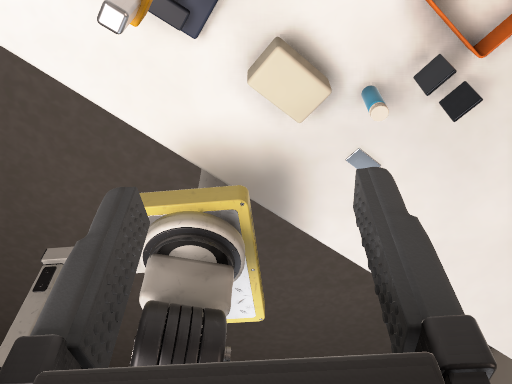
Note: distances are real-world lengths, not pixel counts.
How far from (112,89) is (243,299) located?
35.2 cm

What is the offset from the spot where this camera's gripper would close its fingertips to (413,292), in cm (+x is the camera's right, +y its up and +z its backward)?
(3.7, -2.0, 4.4)

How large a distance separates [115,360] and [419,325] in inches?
121.92

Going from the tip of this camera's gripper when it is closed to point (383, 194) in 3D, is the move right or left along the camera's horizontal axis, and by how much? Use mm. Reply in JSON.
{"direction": "right", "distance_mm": 38}

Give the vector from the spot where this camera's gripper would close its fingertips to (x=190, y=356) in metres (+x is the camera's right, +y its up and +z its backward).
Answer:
(-0.060, -0.156, -0.249)

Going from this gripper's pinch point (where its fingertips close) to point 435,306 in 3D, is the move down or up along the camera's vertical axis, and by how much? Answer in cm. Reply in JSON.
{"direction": "down", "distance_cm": 2.2}

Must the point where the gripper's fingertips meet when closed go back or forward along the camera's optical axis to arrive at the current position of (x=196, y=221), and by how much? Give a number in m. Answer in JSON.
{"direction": "forward", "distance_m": 0.342}

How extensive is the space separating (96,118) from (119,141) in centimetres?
12.5

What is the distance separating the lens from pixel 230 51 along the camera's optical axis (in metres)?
0.489

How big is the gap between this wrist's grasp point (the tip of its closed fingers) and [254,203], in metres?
1.708

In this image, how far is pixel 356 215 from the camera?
12.8cm

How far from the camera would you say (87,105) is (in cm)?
151.5

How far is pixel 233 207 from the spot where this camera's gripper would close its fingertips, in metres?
0.354

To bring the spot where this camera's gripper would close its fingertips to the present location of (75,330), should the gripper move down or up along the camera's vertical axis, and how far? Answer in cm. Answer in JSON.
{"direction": "down", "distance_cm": 2.9}

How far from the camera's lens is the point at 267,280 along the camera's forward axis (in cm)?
220.3

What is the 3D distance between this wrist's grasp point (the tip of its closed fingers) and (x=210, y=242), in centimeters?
35.4

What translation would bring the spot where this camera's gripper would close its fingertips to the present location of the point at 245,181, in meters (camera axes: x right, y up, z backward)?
(-0.014, 0.018, -0.490)

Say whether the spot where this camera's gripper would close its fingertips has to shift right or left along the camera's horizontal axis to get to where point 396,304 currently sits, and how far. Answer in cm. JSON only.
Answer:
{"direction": "right", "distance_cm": 3.4}

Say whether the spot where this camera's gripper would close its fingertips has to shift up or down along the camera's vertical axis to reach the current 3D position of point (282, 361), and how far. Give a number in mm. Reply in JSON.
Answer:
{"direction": "down", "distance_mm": 27}

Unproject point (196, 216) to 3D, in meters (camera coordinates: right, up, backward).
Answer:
(-0.072, -0.030, -0.479)
